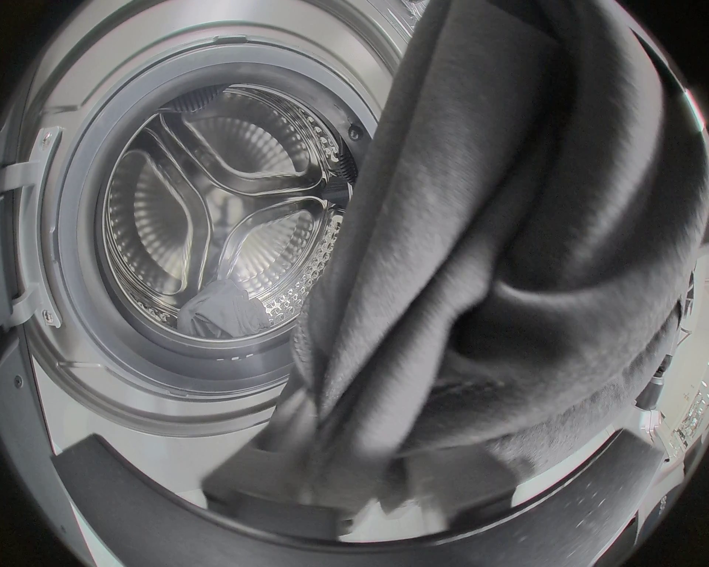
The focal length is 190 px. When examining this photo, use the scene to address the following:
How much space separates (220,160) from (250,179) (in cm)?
7.0

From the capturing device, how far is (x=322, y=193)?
0.467m

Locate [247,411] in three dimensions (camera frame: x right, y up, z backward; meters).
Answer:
(-0.138, -0.168, -0.199)

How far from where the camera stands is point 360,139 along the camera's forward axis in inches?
6.55

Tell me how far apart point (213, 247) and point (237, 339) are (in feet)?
0.717

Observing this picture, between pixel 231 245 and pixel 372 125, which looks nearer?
pixel 372 125

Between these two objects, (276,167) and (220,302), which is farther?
(276,167)

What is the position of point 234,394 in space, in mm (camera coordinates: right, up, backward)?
(-135, -127, -176)

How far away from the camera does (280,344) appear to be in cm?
26.0

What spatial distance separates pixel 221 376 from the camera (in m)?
0.173

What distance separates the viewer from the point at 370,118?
146 millimetres

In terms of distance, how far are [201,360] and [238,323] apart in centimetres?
8.9

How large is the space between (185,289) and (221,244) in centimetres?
13.4

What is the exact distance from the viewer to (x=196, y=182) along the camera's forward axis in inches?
10.30

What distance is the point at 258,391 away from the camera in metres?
0.199

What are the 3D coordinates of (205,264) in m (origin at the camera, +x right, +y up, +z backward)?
(-0.315, 0.037, -0.341)

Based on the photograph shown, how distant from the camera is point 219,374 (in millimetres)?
175

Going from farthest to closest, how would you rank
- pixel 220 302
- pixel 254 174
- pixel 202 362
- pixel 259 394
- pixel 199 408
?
pixel 254 174 → pixel 220 302 → pixel 259 394 → pixel 202 362 → pixel 199 408

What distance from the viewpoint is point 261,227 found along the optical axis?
15.67 inches

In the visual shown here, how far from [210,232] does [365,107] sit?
13.83 inches

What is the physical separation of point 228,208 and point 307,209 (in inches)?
7.94

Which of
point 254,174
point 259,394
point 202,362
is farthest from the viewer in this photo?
point 254,174

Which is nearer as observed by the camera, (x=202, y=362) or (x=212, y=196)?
(x=202, y=362)
